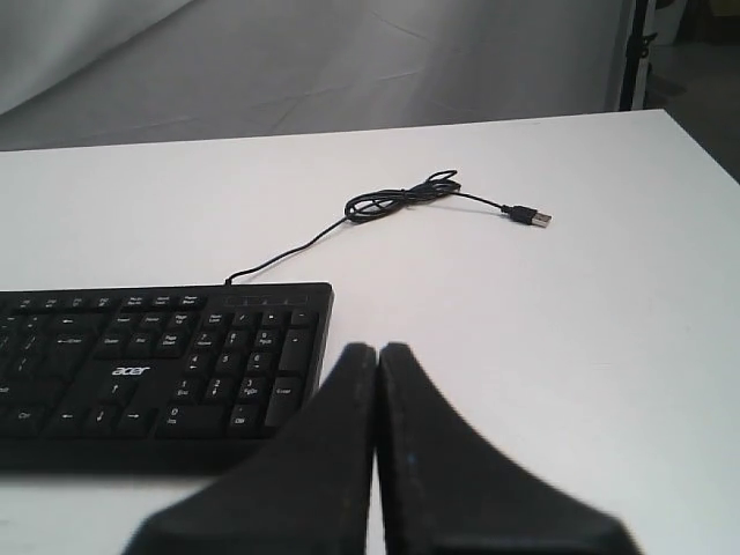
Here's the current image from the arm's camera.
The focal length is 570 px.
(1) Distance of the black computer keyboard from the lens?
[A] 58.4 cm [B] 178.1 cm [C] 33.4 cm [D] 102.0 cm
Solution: [C] 33.4 cm
